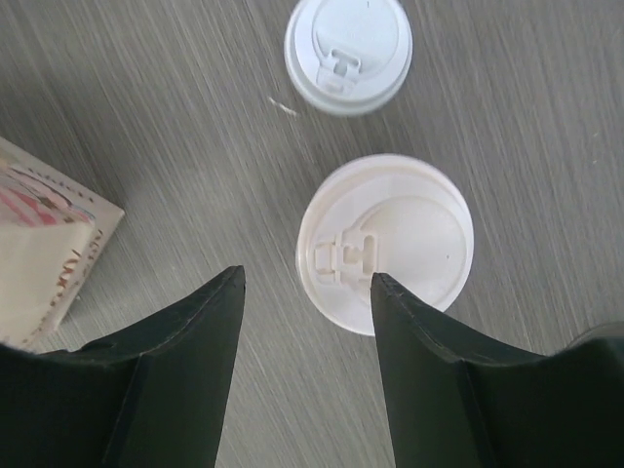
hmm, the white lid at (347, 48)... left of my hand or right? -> Right
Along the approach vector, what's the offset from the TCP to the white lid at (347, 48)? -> Roughly 178 mm
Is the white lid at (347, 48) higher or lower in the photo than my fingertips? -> Higher
